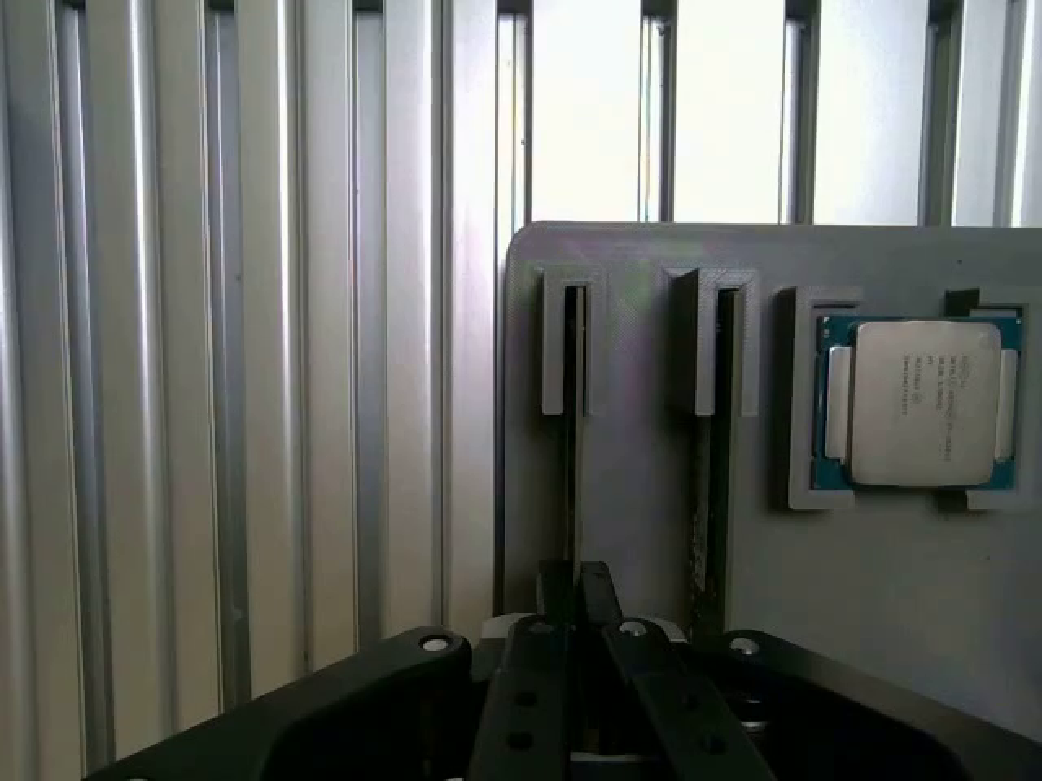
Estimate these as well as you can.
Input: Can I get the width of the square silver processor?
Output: The breadth of the square silver processor is about 3.7 centimeters.
